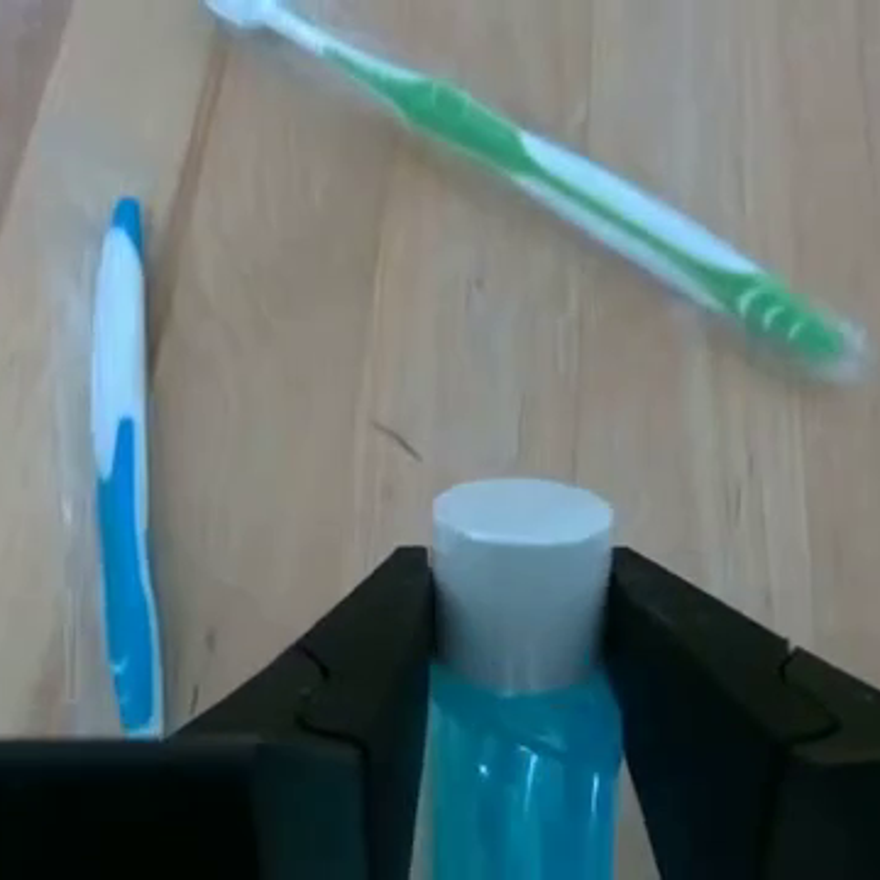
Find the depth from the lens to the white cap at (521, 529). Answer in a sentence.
The white cap at (521, 529) sits 3.6 in from the camera.

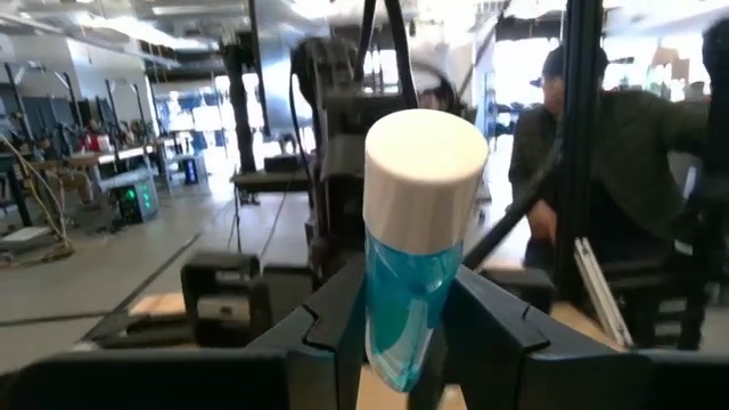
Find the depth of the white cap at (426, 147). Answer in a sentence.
The white cap at (426, 147) sits 2.5 in from the camera.

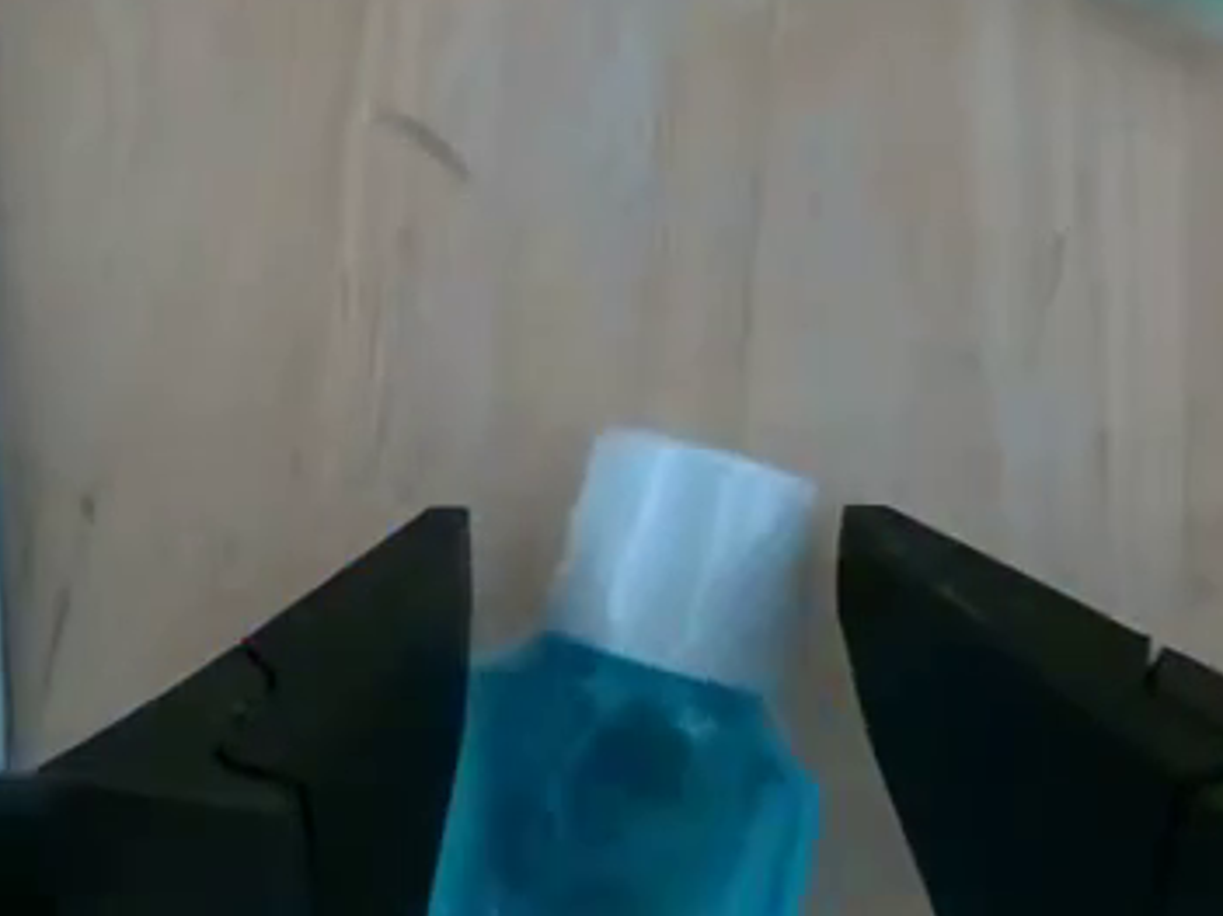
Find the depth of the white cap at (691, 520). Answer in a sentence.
The white cap at (691, 520) sits 4.5 in from the camera.

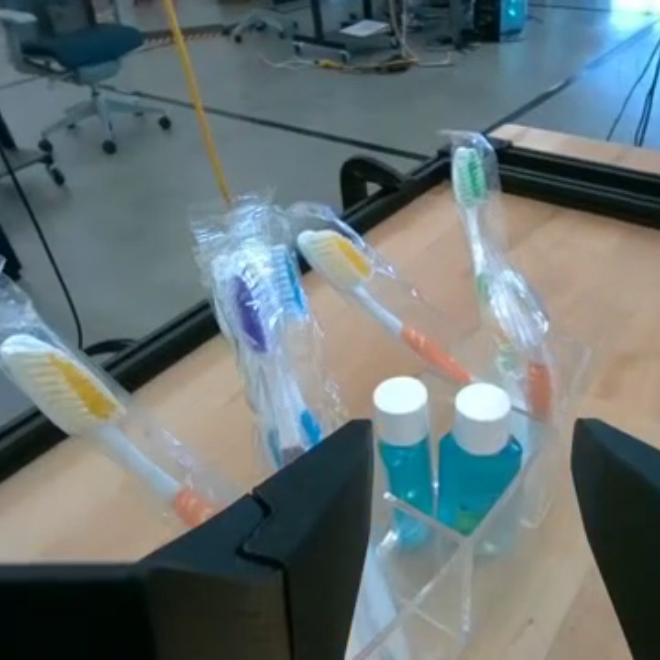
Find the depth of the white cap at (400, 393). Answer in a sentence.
The white cap at (400, 393) sits 9.6 in from the camera.

